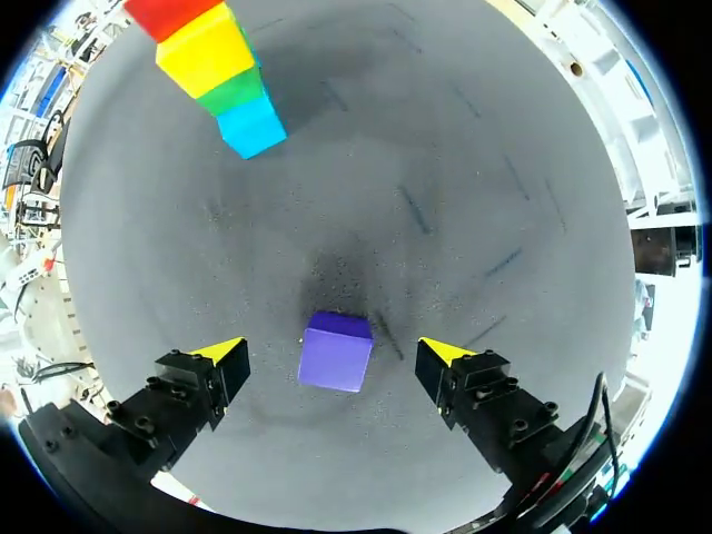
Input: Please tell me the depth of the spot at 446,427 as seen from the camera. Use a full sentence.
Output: The spot at 446,427 sits 12.5 cm from the camera.
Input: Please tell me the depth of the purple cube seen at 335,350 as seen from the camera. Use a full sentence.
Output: The purple cube seen at 335,350 sits 9.7 cm from the camera.
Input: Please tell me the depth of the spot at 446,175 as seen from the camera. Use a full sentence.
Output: The spot at 446,175 sits 12.2 cm from the camera.
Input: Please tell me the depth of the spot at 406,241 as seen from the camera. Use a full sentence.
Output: The spot at 406,241 sits 12.4 cm from the camera.
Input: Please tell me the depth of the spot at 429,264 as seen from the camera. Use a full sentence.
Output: The spot at 429,264 sits 12.4 cm from the camera.
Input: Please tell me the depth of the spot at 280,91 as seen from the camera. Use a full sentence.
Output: The spot at 280,91 sits 12.6 cm from the camera.
